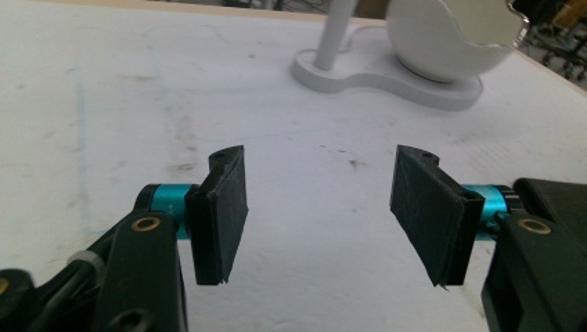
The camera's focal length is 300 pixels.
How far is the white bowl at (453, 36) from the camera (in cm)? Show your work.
True span ≈ 12.4 cm
Edges: (391, 40), (519, 40)
Span in the image = 519 - 391 = 128 px
Distance = focal length × true span / span in the image = 300 × 12.4 / 128 = 29.1 cm
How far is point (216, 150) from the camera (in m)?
0.201
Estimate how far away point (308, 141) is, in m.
0.231
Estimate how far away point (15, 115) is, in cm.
18.2
